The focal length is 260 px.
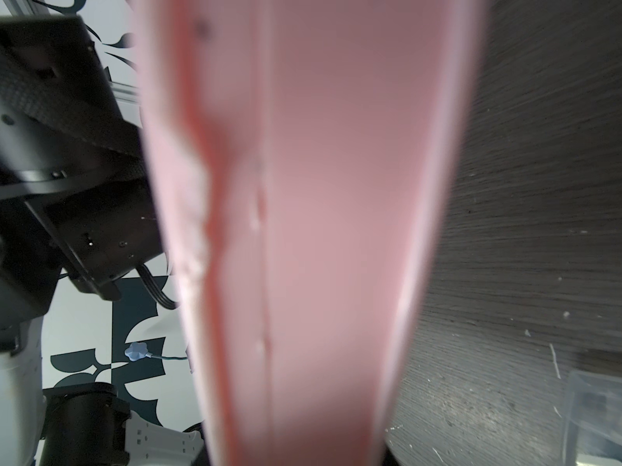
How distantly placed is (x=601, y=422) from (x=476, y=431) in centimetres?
7.1

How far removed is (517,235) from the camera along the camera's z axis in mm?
164

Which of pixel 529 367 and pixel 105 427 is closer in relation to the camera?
pixel 529 367

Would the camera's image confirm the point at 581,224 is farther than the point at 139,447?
No

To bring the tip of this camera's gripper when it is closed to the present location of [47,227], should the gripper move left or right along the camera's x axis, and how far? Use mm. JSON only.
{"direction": "left", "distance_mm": 129}

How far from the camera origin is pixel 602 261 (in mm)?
134

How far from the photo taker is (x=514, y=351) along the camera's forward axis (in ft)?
0.543

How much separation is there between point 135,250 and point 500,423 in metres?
0.246

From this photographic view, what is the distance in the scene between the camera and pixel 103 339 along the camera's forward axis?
62.6cm

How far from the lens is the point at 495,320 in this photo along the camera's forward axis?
0.571 feet

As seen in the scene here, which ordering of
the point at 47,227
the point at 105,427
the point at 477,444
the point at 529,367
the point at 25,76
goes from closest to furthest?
the point at 25,76, the point at 47,227, the point at 529,367, the point at 477,444, the point at 105,427

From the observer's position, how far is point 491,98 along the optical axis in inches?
6.96

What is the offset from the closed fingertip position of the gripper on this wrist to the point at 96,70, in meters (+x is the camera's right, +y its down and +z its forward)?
(-0.087, -0.115, 0.011)

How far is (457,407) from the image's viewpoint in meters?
0.195

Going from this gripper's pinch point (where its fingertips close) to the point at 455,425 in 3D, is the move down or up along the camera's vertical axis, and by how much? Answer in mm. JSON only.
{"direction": "down", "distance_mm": 81}

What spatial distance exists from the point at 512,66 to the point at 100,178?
0.240 metres

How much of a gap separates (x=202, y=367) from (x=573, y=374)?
18.6 centimetres

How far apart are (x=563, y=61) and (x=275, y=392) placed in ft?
0.678

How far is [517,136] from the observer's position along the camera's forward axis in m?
0.164

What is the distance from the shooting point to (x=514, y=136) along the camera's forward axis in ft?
0.545

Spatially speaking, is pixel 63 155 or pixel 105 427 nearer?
pixel 63 155

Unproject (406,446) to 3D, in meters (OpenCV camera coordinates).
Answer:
(0.084, 0.176, 0.234)

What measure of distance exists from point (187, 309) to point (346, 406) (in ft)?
0.156

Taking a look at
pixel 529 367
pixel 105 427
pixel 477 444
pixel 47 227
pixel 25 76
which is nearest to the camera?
pixel 25 76

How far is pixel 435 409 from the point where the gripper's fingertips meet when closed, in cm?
17.2

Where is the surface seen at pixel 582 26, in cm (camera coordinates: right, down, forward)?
(13.9, -9.9, 14.0)

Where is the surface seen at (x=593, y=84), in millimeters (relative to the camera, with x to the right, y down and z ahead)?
(141, -69, 137)
